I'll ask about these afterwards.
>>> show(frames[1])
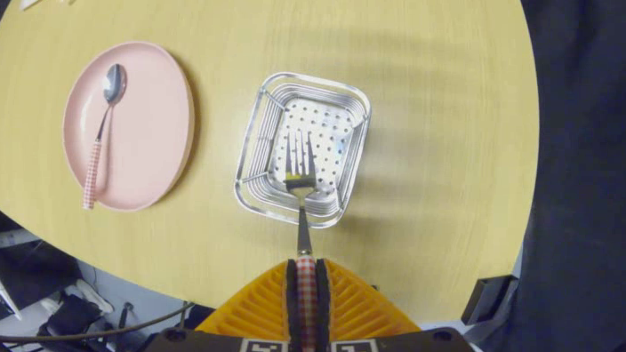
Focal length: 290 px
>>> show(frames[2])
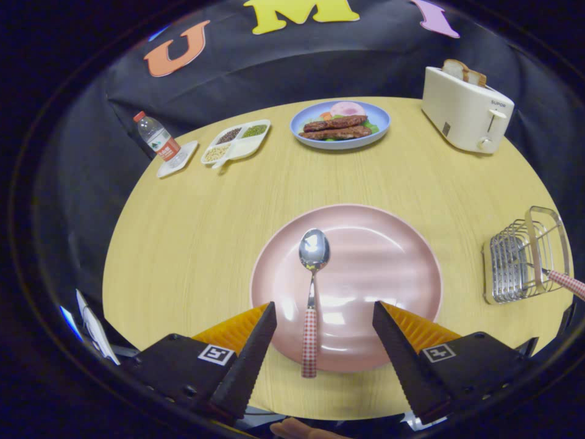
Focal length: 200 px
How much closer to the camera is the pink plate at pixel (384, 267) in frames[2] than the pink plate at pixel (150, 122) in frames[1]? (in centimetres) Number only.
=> 9.1
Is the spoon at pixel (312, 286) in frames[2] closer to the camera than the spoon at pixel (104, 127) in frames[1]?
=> Yes
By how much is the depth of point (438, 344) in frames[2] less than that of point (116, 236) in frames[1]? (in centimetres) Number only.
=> 23.4
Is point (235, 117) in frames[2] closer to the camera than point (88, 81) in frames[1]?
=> No
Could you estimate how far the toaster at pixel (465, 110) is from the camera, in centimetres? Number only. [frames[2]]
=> 17.2
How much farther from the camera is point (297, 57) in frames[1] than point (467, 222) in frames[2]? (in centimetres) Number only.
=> 8.4
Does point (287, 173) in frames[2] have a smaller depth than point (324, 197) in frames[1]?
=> No
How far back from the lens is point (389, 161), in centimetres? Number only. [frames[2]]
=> 28.2
